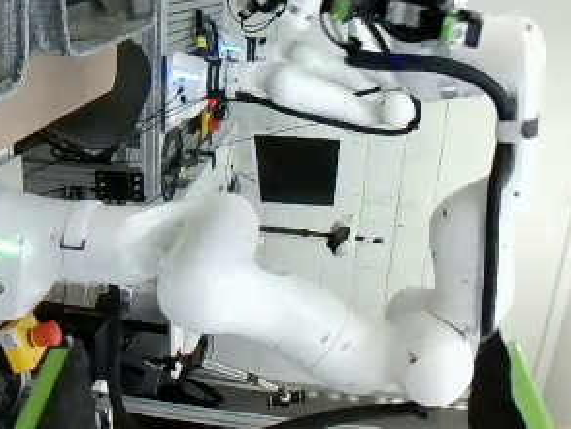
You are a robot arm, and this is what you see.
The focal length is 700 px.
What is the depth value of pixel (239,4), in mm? Approximately 1854 millimeters
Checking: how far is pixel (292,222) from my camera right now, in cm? Approximately 381.6 centimeters
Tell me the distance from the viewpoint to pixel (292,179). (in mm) Approximately 3175 millimeters
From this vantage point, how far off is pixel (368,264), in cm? Approximately 398.0 centimeters
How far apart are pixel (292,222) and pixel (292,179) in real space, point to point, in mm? Approximately 672 millimeters
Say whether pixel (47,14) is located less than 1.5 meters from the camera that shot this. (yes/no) Yes
